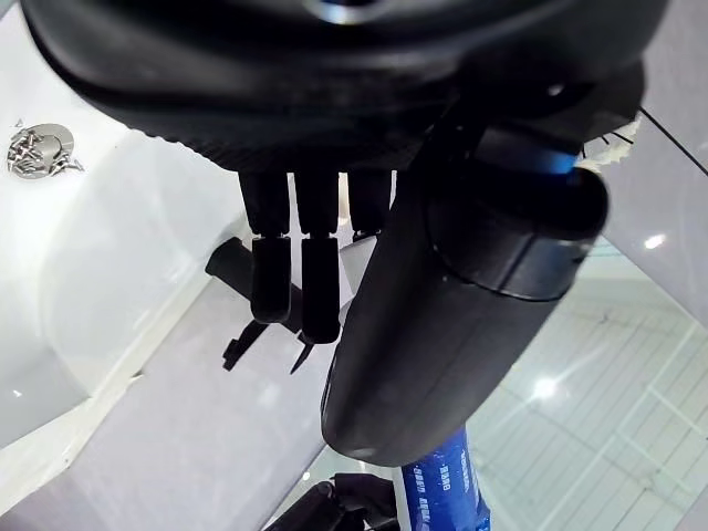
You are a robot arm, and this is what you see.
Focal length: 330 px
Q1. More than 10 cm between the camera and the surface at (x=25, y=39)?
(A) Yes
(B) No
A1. A

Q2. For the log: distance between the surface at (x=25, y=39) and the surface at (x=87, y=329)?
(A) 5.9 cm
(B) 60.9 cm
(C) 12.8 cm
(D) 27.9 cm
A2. D

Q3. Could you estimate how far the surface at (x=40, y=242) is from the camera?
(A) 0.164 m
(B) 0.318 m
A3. B

